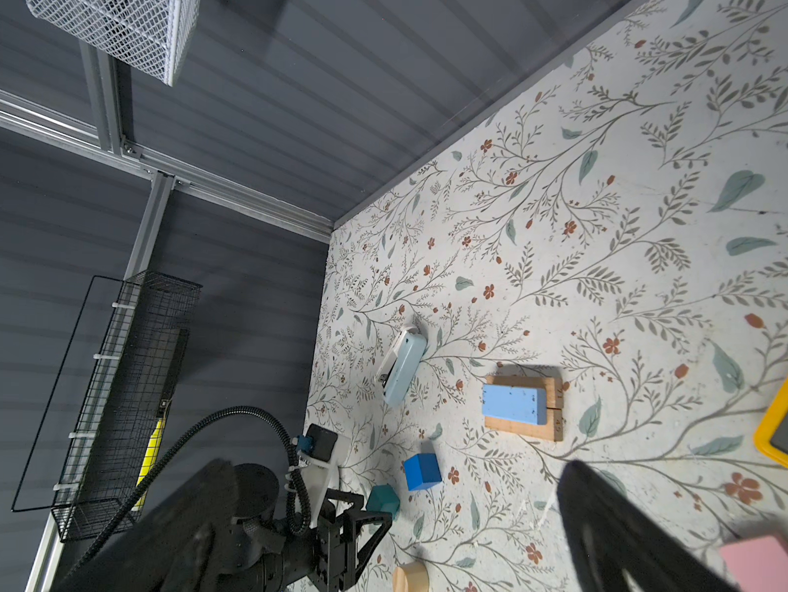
If a depth image from this camera shows near things brighter, would the light blue block at (511, 403) appear brighter than the pale blue stapler?
yes
Which wording, farther from or closer to, turns 'the pale blue stapler is ___ the lens than the light blue block at (511, 403)' into an incorrect statement?
closer to
